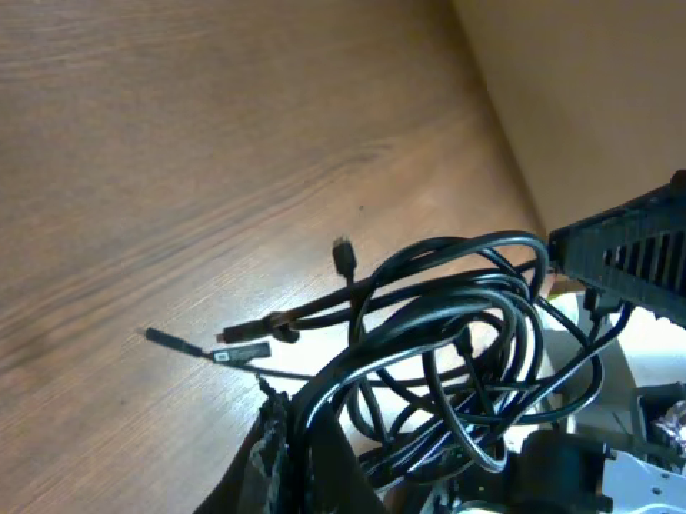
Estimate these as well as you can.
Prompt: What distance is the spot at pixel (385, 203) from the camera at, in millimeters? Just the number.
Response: 559

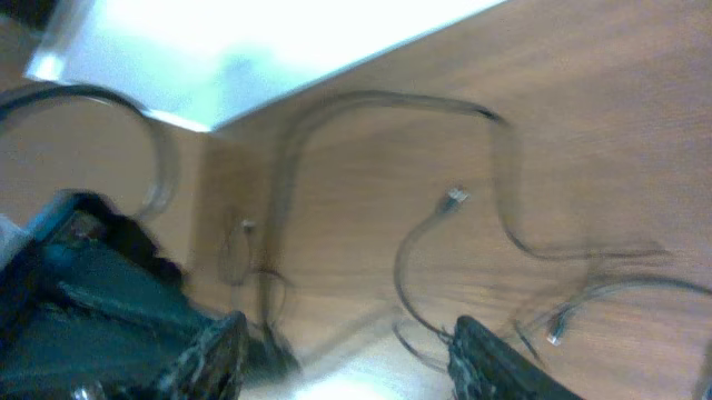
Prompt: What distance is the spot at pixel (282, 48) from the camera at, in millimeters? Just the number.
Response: 654

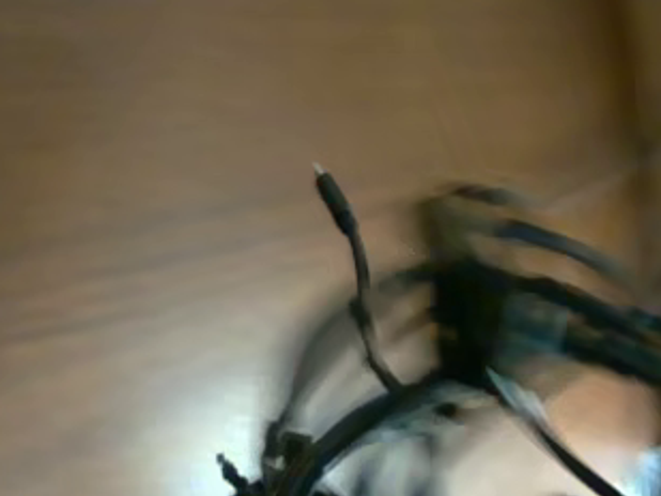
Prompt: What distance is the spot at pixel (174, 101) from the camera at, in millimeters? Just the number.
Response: 368

